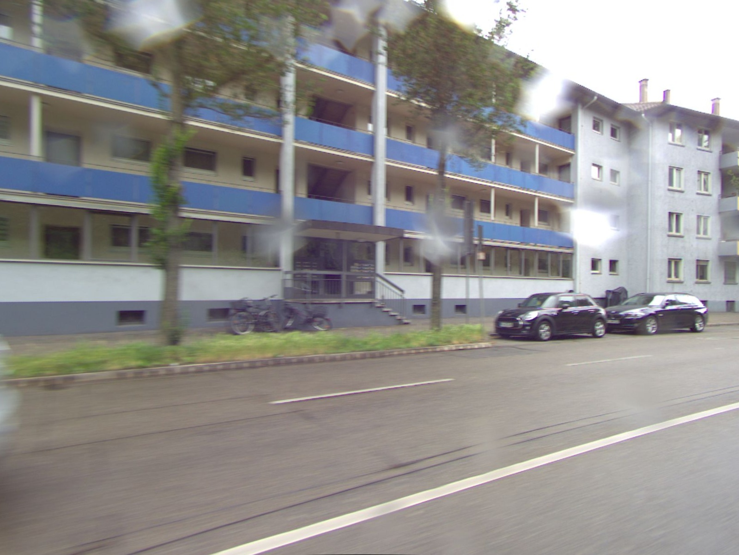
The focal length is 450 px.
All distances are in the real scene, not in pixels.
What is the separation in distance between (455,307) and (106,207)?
1396 centimetres

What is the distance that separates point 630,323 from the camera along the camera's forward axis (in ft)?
52.1

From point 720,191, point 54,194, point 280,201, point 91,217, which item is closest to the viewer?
point 54,194

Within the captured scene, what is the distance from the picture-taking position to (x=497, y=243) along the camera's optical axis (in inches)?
859

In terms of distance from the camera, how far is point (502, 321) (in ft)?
45.7

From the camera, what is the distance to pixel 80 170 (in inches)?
469

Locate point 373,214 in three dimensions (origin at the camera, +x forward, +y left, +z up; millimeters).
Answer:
(17332, -153, 2285)

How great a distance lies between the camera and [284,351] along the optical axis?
967 centimetres

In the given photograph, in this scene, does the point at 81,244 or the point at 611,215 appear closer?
the point at 81,244

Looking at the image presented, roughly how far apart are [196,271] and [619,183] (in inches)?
1028

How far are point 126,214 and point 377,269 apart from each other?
28.2ft

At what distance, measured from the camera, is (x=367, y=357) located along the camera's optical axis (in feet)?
31.8

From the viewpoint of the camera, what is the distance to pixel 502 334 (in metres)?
14.6

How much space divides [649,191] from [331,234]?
21.9 m

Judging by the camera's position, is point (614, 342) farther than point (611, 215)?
No

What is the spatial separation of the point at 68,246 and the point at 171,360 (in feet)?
25.2

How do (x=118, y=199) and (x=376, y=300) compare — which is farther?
(x=376, y=300)

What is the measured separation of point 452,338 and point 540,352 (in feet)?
7.37

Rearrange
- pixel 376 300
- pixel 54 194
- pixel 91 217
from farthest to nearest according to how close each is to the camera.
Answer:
pixel 376 300 > pixel 91 217 > pixel 54 194

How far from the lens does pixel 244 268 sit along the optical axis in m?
14.5

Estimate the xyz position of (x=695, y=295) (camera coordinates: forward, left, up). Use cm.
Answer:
(2918, -2081, -109)

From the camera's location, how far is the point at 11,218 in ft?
39.8

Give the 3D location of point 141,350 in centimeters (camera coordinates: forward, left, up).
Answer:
(832, 420, -129)
